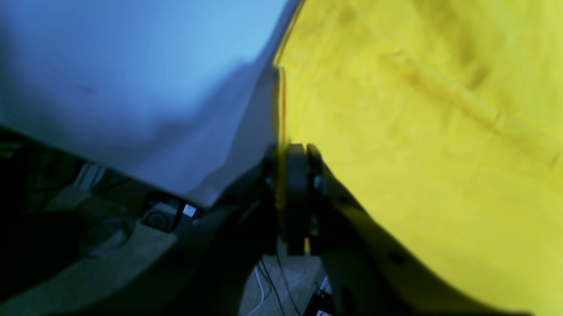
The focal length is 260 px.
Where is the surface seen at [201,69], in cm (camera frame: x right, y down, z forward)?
(-4.3, -4.8, 14.5)

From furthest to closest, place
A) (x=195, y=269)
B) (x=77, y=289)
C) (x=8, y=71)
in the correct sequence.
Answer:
1. (x=77, y=289)
2. (x=8, y=71)
3. (x=195, y=269)

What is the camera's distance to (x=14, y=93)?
0.141 m

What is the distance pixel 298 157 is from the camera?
0.328ft

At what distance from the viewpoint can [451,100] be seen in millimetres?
162

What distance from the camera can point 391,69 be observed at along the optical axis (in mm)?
156

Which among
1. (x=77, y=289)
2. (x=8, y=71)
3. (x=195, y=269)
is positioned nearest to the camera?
(x=195, y=269)

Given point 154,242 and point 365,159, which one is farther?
point 154,242

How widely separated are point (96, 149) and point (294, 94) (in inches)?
4.38

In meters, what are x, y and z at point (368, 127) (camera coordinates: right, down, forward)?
(0.051, -0.018, 0.152)

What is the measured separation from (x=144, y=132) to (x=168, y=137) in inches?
0.50

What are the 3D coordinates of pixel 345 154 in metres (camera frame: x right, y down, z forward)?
(0.037, -0.002, 0.151)

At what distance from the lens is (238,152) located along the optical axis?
0.486 ft

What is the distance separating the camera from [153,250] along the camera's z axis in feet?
2.412

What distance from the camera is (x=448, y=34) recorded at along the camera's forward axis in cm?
16.3

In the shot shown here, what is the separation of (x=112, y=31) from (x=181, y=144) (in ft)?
0.226

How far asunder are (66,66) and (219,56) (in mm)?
80

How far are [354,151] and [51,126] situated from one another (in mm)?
166

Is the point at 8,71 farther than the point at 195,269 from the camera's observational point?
Yes

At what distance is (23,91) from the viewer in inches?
5.54

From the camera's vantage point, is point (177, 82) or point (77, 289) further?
point (77, 289)

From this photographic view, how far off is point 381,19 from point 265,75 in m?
0.078

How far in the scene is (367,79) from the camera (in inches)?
5.98
